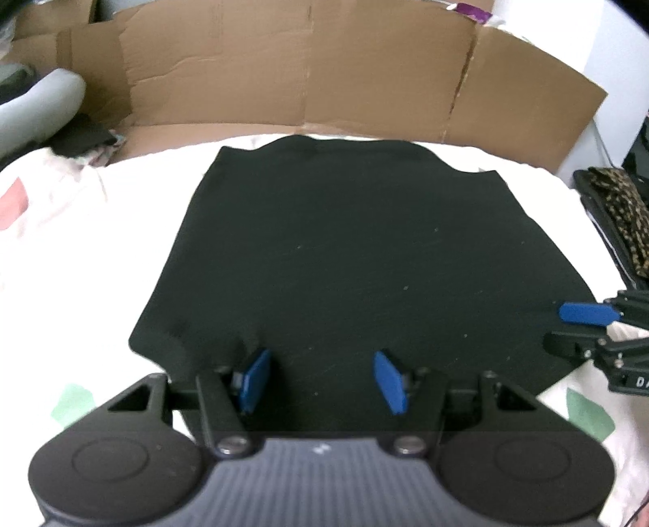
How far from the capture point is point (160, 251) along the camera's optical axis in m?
0.20

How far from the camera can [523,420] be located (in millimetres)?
60

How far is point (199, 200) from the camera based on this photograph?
0.22m

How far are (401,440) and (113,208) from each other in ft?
0.98

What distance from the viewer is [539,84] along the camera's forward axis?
0.25 meters

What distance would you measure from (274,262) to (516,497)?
0.17 metres

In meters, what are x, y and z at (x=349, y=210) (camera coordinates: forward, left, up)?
(0.212, -0.020, 0.054)

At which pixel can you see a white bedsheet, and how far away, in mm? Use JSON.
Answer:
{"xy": [81, 243], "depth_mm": 213}

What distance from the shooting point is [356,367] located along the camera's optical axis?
154 mm

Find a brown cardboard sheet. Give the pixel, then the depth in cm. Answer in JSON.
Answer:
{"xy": [308, 81], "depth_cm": 33.2}

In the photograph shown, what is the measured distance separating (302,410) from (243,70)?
0.40 meters

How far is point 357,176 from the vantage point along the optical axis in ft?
0.75

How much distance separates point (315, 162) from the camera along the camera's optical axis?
0.773ft

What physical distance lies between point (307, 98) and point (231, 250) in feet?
0.92

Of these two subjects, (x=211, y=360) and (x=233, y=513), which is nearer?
(x=233, y=513)

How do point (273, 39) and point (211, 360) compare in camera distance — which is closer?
point (211, 360)

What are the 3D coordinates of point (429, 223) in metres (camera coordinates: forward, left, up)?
(0.208, -0.079, 0.045)

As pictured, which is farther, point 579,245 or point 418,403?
point 579,245

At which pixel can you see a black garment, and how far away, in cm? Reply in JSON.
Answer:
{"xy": [349, 260], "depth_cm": 19.1}

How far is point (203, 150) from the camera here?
263 mm
